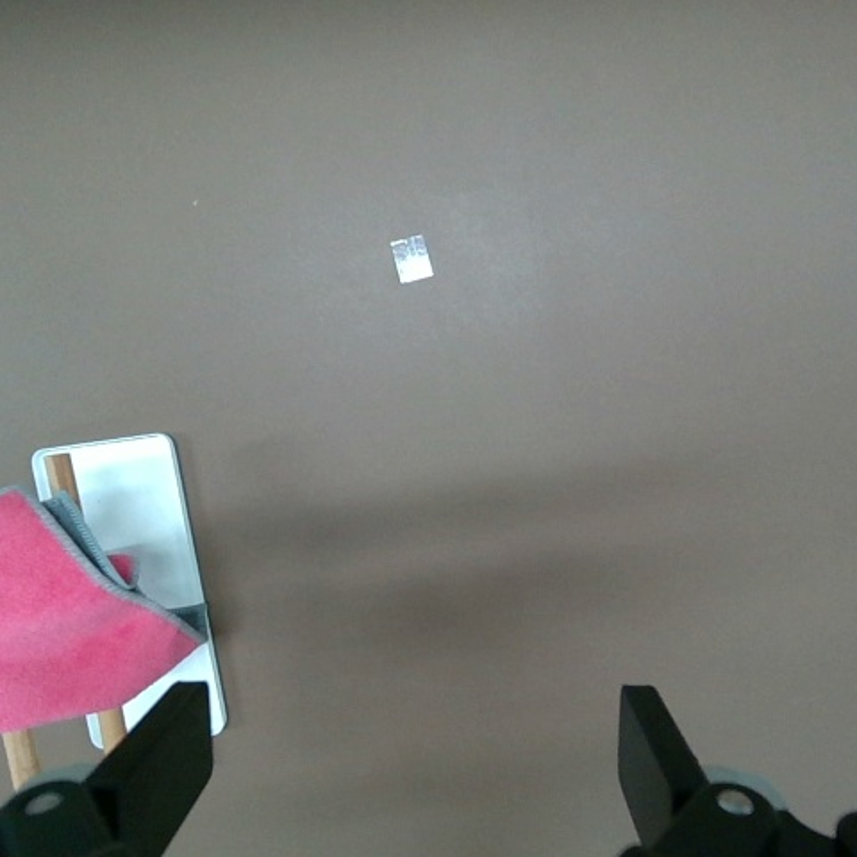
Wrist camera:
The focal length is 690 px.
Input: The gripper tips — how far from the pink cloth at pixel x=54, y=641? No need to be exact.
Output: Around 339mm.
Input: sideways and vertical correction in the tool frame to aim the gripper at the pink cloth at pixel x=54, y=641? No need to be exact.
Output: Left: 231mm, down: 80mm.
